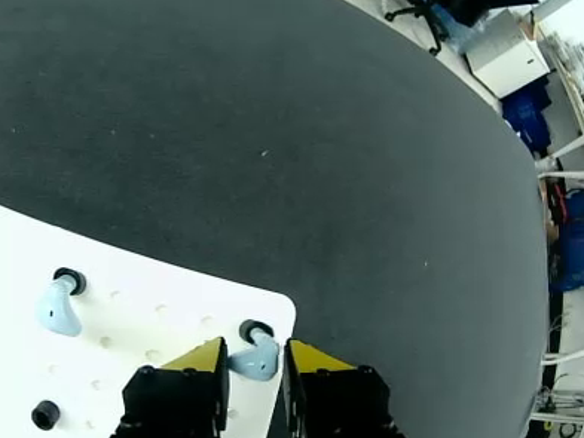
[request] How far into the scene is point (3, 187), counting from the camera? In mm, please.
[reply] 101
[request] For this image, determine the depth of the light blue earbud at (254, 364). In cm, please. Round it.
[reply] 9
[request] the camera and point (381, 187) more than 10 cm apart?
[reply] yes
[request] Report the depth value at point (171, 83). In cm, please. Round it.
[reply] 15
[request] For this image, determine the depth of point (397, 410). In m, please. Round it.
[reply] 0.17
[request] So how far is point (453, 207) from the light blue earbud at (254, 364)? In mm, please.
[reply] 207
